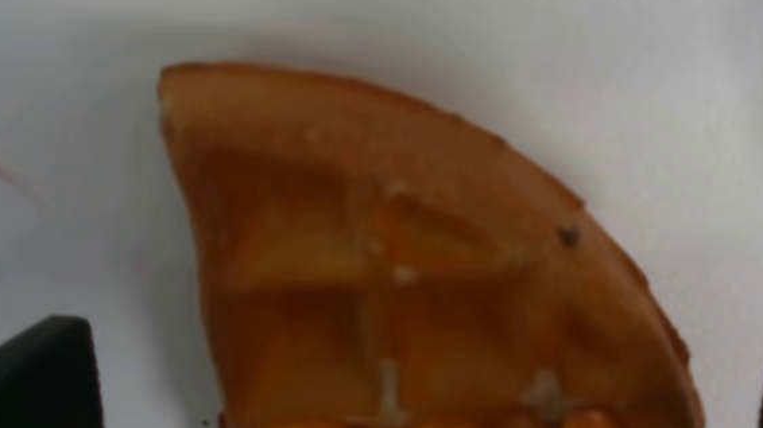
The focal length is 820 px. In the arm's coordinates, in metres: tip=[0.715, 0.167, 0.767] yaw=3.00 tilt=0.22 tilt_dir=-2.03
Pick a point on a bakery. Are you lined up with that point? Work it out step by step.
Bakery: pixel (414, 300)
Spot straight below the gripper: (430, 367)
Gap right in the picture ~ -0.003 m
Gap up in the picture ~ 0.015 m
Picture right, in the arm's axes = (cos(yaw), sin(yaw)) = (cos(3.00), sin(3.00)) = (-0.990, 0.141)
Picture up, in the arm's axes = (-sin(yaw), cos(yaw)) = (-0.141, -0.990)
Move = gap right * picture right + gap up * picture up = -0.003 * (-0.990, 0.141) + 0.015 * (-0.141, -0.990) = (0.001, -0.015) m
Goal = tip + move = (0.715, 0.167) + (0.001, -0.015) = (0.716, 0.152) m
Distance to move = sqrt(0.001**2 + (-0.015)**2) = 0.015 m
Lined up (within 0.02 m)? 0.015 < 0.02, so yes
